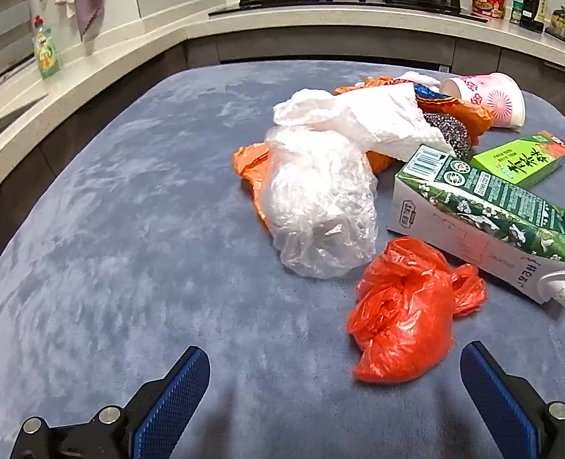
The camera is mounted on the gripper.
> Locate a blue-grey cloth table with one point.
96,253
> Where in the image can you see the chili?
I can't find the chili in this picture.
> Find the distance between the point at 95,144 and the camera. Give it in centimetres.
I'd estimate 36.4 centimeters.
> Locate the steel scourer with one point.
450,128
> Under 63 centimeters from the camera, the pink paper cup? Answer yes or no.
Yes.
